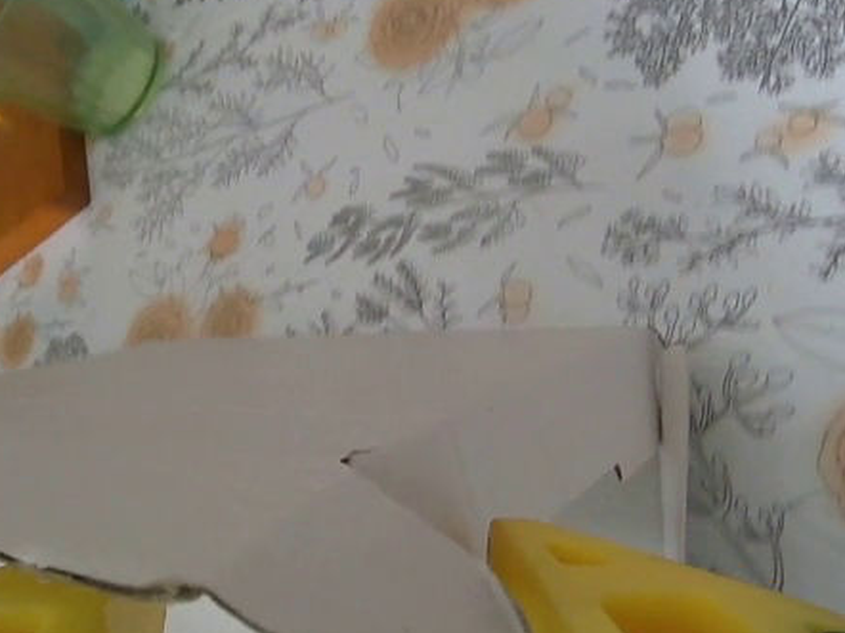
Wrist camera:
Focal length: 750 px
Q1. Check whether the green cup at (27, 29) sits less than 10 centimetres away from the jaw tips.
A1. no

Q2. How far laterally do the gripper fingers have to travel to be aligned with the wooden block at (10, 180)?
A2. I'd say 16.6 centimetres to the left.

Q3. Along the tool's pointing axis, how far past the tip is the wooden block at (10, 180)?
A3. The wooden block at (10, 180) is 32.5 centimetres ahead.

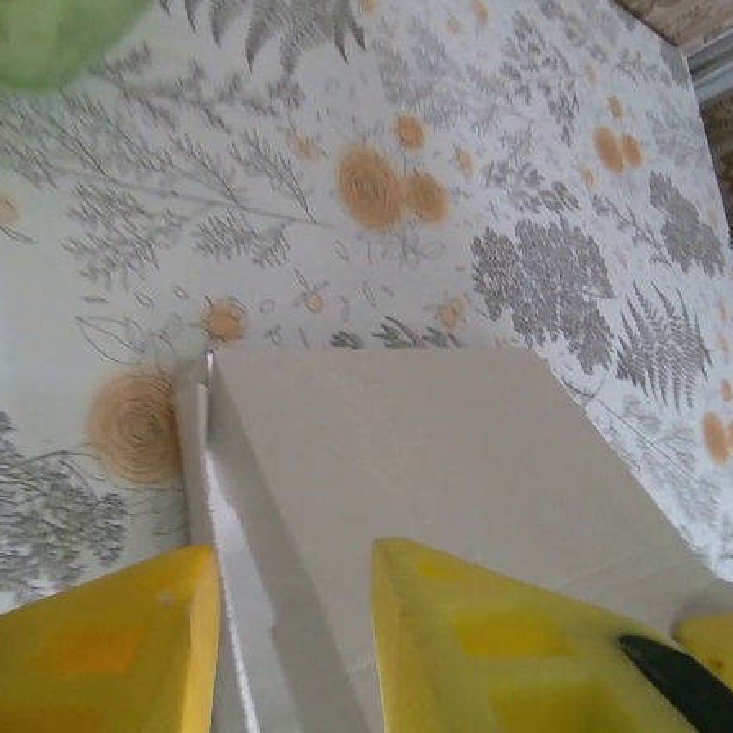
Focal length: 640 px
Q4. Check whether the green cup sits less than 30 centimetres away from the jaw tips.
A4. yes

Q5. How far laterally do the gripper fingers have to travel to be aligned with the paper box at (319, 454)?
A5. I'd say 1.0 centimetres to the right.

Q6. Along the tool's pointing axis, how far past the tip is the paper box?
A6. The paper box is 10.2 centimetres ahead.

